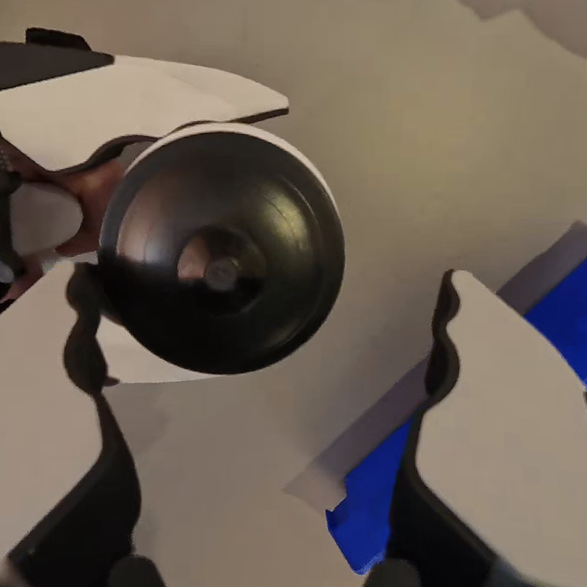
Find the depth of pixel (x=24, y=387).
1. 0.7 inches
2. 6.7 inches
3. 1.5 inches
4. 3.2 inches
4.
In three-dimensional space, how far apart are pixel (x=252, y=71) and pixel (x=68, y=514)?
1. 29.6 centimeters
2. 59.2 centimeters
1.
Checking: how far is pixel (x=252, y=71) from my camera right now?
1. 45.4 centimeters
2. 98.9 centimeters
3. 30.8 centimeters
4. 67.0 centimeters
3.
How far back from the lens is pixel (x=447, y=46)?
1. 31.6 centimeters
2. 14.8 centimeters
1.
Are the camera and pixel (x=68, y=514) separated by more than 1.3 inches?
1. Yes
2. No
1.
